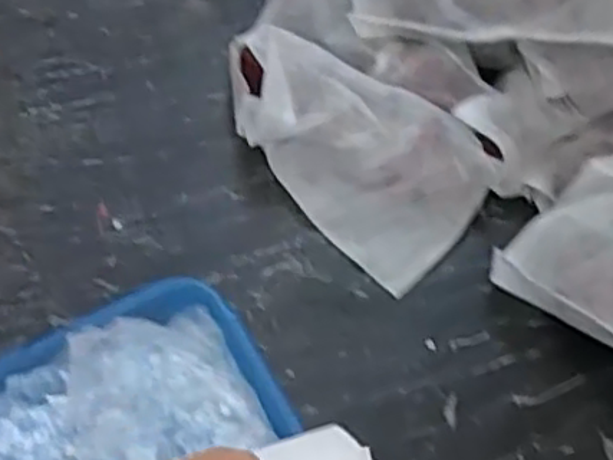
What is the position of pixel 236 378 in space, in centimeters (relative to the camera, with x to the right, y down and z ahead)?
(-5.3, 11.2, 62.2)

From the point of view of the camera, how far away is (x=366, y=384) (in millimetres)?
693

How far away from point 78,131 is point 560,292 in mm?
511

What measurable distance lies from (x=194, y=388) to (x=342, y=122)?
11.60 inches

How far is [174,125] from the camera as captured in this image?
845 millimetres

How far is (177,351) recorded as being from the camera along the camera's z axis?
626 millimetres

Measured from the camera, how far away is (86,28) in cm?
93.5

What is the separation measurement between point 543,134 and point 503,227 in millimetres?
94

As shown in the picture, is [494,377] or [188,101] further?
[188,101]

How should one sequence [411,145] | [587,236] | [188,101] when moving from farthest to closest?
[188,101] → [411,145] → [587,236]

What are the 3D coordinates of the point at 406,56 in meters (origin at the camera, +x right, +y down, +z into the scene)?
(0.101, -0.174, 0.829)

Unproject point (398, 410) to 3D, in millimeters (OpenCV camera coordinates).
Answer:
(76, 150, 684)

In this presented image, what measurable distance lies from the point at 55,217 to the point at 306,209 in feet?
0.807

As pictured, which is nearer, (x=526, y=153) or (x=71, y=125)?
(x=526, y=153)

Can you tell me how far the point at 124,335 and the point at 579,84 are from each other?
0.464 meters

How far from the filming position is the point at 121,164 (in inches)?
32.63

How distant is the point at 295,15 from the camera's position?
863 mm

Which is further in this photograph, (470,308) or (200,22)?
(200,22)

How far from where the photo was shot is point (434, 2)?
77.0 cm

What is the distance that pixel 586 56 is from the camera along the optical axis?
0.745m

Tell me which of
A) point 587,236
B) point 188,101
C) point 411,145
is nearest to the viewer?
point 587,236

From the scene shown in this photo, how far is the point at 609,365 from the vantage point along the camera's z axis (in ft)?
2.260

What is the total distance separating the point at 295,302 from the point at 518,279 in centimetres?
19.8
